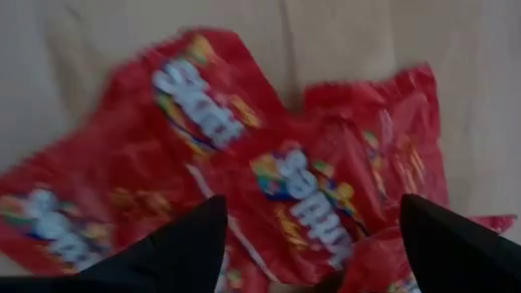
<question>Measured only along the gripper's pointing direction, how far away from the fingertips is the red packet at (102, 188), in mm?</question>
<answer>13 mm</answer>
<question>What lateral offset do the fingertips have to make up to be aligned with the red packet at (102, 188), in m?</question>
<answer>left 0.075 m</answer>
